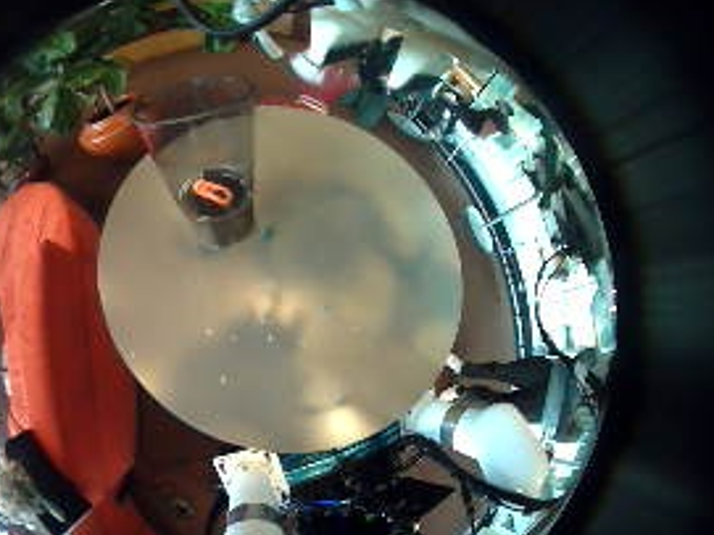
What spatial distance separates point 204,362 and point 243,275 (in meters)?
0.168

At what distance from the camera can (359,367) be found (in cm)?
35.5

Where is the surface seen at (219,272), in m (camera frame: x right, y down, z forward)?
(-0.227, -0.001, 0.284)

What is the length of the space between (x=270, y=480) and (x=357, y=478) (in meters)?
0.219

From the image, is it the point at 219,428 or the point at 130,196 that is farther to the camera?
the point at 130,196

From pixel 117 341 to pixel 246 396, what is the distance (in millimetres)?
265

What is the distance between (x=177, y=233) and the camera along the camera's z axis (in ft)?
0.877

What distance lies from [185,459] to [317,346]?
1.085 metres

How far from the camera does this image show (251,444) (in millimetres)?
210

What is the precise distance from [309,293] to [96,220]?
5.376 feet

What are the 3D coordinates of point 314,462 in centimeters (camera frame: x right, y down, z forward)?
(-4.6, 42.8, 30.6)

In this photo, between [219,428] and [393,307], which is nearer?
[219,428]

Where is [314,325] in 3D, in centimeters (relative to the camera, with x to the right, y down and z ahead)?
(-7.0, 10.1, 33.7)

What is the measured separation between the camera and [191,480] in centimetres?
36.1

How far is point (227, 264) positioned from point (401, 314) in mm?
366

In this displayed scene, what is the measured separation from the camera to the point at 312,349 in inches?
12.62

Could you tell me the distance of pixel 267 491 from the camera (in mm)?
181

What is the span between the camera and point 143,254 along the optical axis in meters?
0.221

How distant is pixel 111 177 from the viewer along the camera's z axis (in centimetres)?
69.4

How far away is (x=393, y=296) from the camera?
1.462ft

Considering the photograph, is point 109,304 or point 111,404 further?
point 111,404
